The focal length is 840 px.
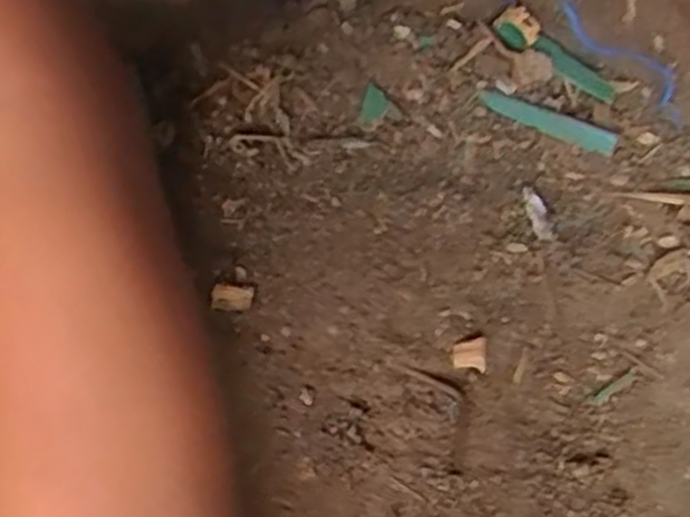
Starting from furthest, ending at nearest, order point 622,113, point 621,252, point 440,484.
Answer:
point 622,113 → point 621,252 → point 440,484

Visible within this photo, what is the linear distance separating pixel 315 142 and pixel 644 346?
205 mm

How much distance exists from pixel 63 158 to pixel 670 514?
30.8 cm

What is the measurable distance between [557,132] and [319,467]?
0.742ft

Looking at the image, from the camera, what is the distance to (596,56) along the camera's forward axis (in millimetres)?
494

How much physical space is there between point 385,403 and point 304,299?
6.9cm

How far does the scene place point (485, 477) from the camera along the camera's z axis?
377 millimetres

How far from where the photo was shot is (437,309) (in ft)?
1.388

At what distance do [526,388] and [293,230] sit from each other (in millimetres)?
148

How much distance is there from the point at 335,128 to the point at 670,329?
20.7 centimetres

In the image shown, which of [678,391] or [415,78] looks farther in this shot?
[415,78]

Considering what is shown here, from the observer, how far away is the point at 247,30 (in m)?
0.493

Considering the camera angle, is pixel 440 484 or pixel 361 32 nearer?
pixel 440 484

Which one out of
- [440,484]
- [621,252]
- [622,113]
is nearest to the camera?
[440,484]

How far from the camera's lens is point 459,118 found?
0.479 m

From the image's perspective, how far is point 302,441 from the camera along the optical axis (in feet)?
1.274

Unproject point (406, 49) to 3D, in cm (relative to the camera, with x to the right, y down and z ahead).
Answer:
(3.5, -12.0, 48.5)

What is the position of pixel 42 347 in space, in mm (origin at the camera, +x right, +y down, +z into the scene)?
(-64, 19, 176)

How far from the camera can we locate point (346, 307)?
42.5 centimetres

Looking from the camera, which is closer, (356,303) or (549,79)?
(356,303)

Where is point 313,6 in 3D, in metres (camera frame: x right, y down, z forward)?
(-0.019, -0.148, 0.497)

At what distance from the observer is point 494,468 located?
37.9 cm

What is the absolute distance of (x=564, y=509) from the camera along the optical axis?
368mm
